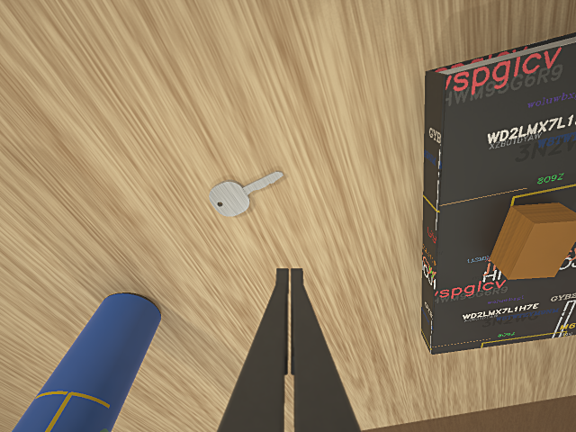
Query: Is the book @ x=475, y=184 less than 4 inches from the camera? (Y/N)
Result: N
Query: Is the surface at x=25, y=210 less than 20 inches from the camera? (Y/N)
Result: Y
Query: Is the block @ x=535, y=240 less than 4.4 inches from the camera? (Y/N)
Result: N
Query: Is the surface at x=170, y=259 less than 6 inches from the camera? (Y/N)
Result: N
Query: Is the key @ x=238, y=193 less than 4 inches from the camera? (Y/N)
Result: N
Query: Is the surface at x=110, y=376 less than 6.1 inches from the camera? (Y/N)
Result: N
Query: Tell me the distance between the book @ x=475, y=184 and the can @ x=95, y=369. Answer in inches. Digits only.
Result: 10.9
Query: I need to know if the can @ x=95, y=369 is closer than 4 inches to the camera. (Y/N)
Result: N
